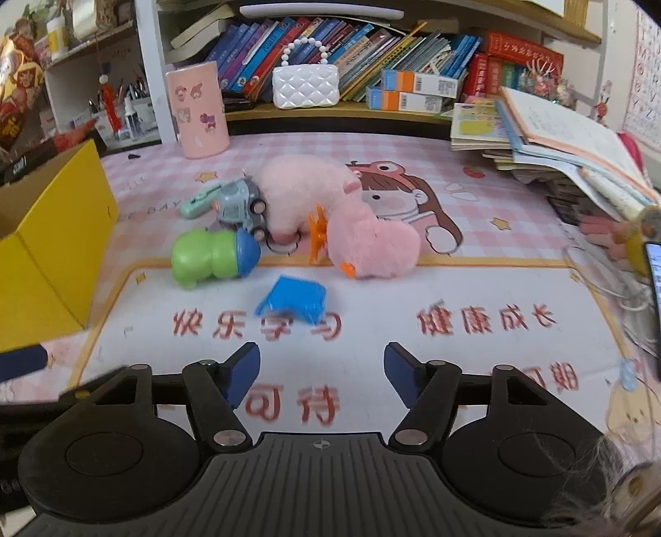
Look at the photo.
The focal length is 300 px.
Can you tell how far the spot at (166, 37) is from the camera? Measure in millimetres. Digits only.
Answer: 443
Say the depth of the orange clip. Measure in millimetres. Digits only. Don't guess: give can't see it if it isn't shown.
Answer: 263
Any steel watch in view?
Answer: No.
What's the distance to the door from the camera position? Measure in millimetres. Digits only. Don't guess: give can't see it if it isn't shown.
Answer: can't see it
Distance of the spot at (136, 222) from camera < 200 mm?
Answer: No.
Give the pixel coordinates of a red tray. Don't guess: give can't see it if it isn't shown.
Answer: can't see it
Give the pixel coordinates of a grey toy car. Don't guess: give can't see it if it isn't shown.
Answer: (242, 207)
